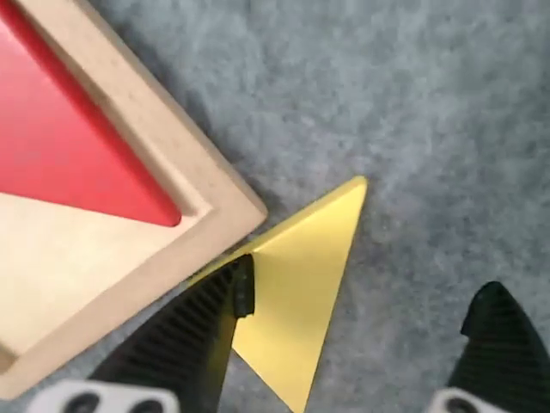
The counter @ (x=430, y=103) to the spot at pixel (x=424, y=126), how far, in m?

0.007m

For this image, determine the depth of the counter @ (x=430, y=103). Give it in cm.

11.4cm

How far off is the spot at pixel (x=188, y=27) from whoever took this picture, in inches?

4.0in

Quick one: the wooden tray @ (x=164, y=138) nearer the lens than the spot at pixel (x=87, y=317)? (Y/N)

Y

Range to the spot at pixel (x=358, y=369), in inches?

6.2in

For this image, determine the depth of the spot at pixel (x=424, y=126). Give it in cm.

11.6cm

